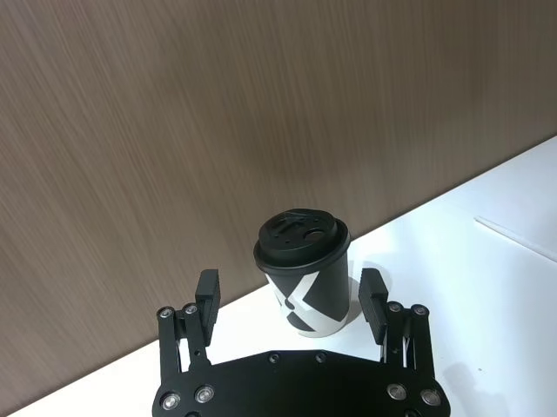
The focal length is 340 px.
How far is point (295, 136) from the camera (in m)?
0.39
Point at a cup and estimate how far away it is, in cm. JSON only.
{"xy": [300, 248], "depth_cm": 28.5}
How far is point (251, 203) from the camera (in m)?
0.40
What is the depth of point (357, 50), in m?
0.39
